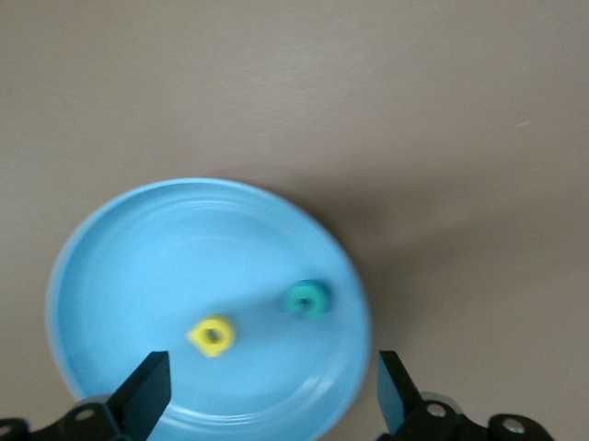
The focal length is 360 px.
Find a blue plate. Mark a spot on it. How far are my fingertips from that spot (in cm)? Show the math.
Where the fingertips would meet: at (275, 359), depth ≈ 16.4 cm
Blue plate: at (180, 252), depth ≈ 22.9 cm
Forward = object depth - fingertip depth = 22.9 - 16.4 = 6.5 cm
Right of the fingertips ≈ -6.4 cm
Down from the fingertips ≈ -4.4 cm
Distance = sqrt(forward^2 + right^2 + down^2) = sqrt(6.5^2 + (-6.4)^2 + (-4.4)^2) = 10.1 cm
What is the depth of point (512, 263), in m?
0.227
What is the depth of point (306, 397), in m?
0.243
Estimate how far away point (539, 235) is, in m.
0.223
